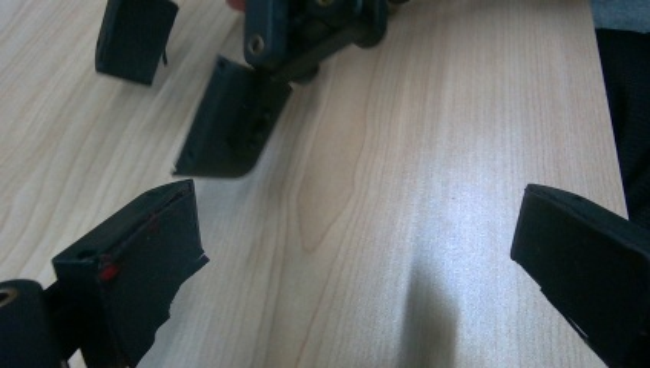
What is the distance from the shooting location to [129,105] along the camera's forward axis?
16.6cm

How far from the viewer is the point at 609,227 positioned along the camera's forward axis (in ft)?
0.219

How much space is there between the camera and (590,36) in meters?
0.183

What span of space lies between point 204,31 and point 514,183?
0.180 meters

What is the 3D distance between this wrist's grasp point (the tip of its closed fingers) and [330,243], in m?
0.026

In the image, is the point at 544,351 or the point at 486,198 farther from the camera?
the point at 486,198

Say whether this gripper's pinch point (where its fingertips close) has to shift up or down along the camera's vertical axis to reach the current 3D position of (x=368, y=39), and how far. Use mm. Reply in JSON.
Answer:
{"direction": "up", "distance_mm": 45}

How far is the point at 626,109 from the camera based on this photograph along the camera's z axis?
7.20 inches

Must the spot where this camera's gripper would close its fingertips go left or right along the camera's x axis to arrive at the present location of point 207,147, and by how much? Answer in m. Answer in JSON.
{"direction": "left", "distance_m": 0.044}

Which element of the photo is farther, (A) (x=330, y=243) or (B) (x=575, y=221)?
(A) (x=330, y=243)

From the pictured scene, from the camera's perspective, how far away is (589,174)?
0.145 m

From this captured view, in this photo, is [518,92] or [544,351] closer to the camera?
[544,351]

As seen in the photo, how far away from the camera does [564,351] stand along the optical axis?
114 mm

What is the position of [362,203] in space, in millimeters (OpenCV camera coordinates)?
(16, 8, 140)

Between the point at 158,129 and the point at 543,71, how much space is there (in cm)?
19.7

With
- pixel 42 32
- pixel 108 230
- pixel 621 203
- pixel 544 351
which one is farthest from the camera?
pixel 42 32

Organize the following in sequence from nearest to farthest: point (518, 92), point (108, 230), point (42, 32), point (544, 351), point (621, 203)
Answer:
point (108, 230) < point (544, 351) < point (621, 203) < point (518, 92) < point (42, 32)

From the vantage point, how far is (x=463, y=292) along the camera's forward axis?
0.406ft

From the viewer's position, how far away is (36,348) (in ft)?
0.142

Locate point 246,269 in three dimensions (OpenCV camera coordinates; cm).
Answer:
(-3.1, 3.3, 12.9)

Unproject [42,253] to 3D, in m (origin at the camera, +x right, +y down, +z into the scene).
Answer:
(-0.113, 0.028, 0.132)

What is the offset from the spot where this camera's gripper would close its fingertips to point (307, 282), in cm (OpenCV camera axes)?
(-1.6, 3.0, 1.3)

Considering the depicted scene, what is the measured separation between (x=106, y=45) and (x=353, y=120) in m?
0.111

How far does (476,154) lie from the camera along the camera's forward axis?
0.150 m

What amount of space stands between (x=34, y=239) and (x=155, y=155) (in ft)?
0.188

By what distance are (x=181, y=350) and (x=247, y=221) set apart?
0.169ft

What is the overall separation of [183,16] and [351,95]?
116mm
